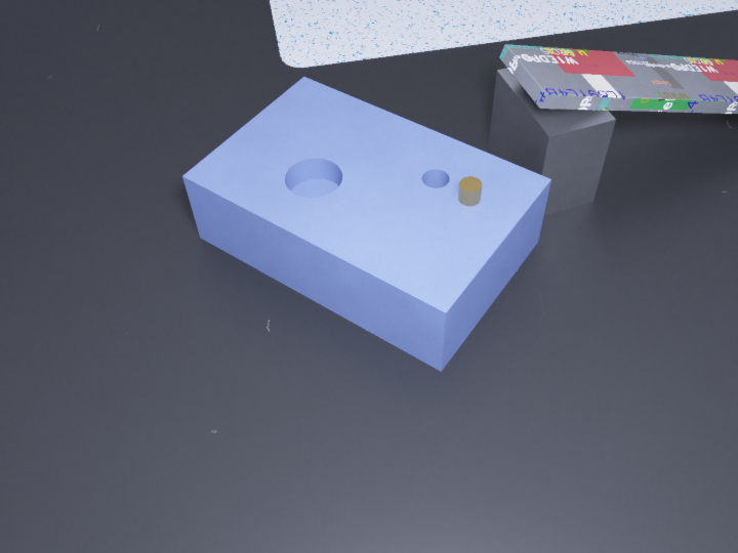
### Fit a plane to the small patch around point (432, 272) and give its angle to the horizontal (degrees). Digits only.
0

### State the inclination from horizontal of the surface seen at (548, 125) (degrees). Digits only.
1

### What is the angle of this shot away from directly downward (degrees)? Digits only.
40

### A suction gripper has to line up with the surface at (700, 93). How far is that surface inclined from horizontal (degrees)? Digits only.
17

